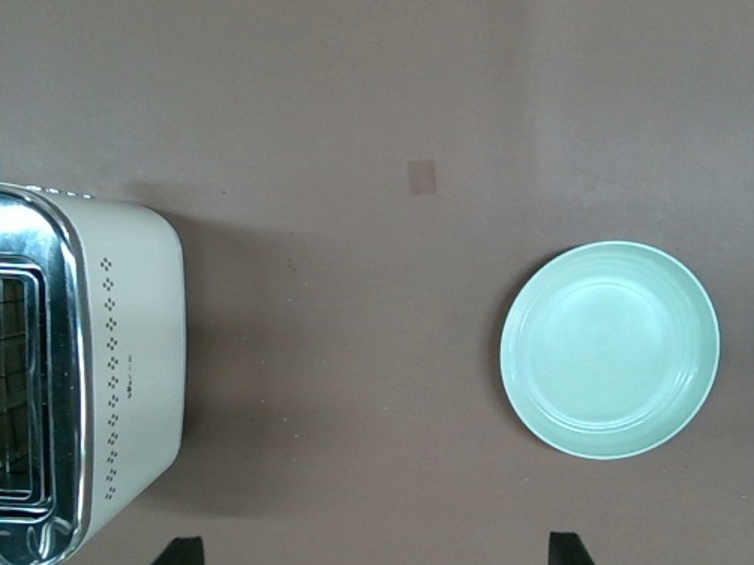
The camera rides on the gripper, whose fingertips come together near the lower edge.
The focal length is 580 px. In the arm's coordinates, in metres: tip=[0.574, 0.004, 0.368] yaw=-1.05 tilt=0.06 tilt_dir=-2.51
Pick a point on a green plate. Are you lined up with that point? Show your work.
Green plate: pixel (610, 333)
Spot straight below the gripper: (403, 336)
Gap right in the picture ≈ 0.191 m
Gap up in the picture ≈ 0.000 m
Picture right, in the arm's axes = (cos(yaw), sin(yaw)) = (cos(-1.05), sin(-1.05)) = (0.498, -0.867)
Picture up, in the arm's axes = (-sin(yaw), cos(yaw)) = (0.867, 0.498)
Move = gap right × picture right + gap up × picture up = 0.191 × (0.498, -0.867) + 0.000 × (0.867, 0.498) = (0.095, -0.166) m
Target = tip + move = (0.574, 0.004) + (0.095, -0.166) = (0.669, -0.162) m
Length of the move = √(0.095² + (-0.166)²) = 0.191 m
Lined up (within 0.02 m)? 0.191 ≥ 0.02, so no
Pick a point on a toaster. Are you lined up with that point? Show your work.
Toaster: pixel (60, 298)
Spot straight below the gripper: (403, 336)
Gap right in the picture ≈ -0.200 m
Gap up in the picture ≈ 0.057 m
Picture right, in the arm's axes = (cos(yaw), sin(yaw)) = (cos(-1.05), sin(-1.05)) = (0.498, -0.867)
Picture up, in the arm's axes = (-sin(yaw), cos(yaw)) = (0.867, 0.498)
Move = gap right × picture right + gap up × picture up = -0.200 × (0.498, -0.867) + 0.057 × (0.867, 0.498) = (-0.050, 0.202) m
Target = tip + move = (0.574, 0.004) + (-0.050, 0.202) = (0.524, 0.206) m
Length of the move = √((-0.050)² + 0.202²) = 0.208 m
Lined up (within 0.02 m)? 0.208 ≥ 0.02, so no
